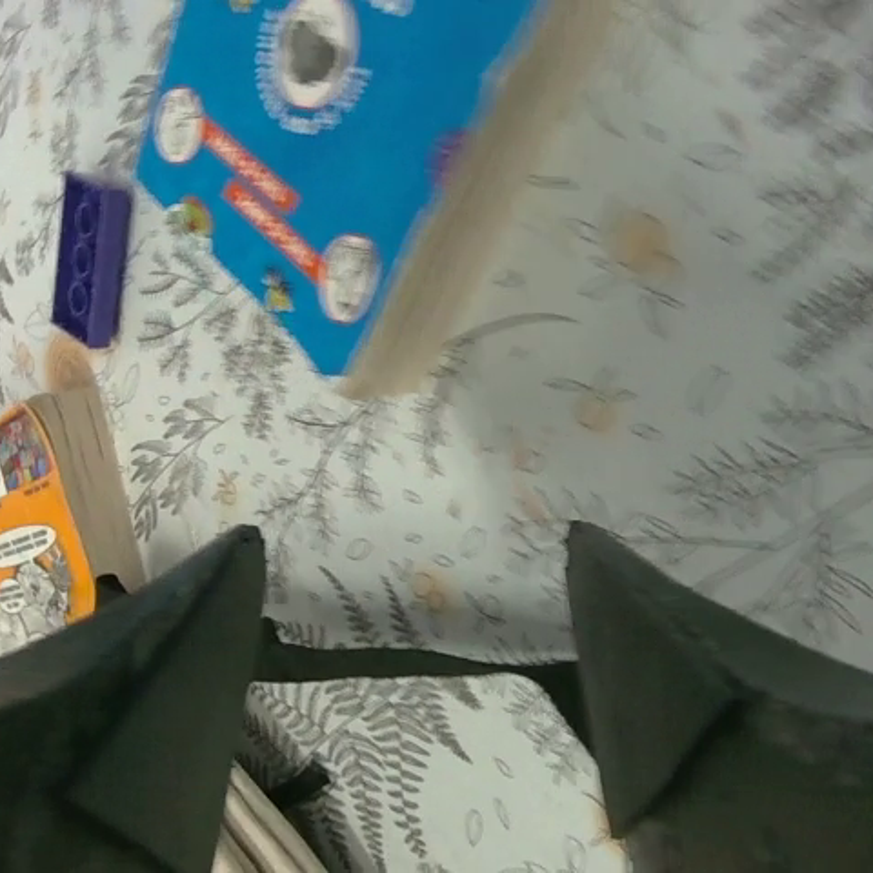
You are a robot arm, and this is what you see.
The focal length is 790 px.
How much more must the gripper move forward for its fingers to be level with the book at (353, 117)? A rough figure will do. Tell me briefly.
0.11 metres more.
